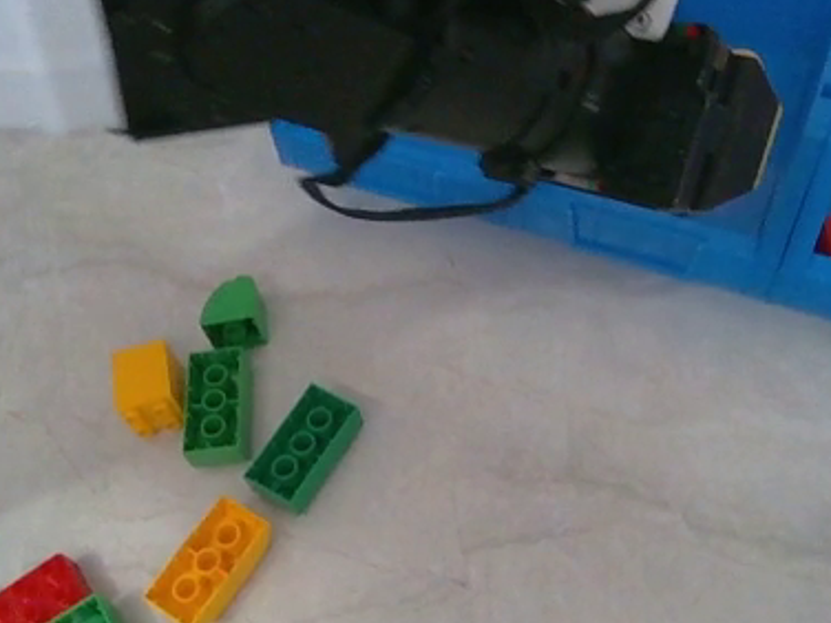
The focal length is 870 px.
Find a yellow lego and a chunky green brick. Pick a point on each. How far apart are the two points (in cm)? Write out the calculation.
Yellow lego: at (226, 546), depth ~ 43.3 cm
Chunky green brick: at (222, 374), depth ~ 48.8 cm
Gap in the image plane ~ 8.7 cm
Depth gap = 48.8 - 43.3 = 5.5 cm
Distance = sqrt(gap in the image plane**2 + depth gap**2) = sqrt(8.7**2 + 5.5**2) = 10.3 cm
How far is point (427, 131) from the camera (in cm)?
26.4
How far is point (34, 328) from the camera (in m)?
0.540
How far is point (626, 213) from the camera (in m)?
0.460
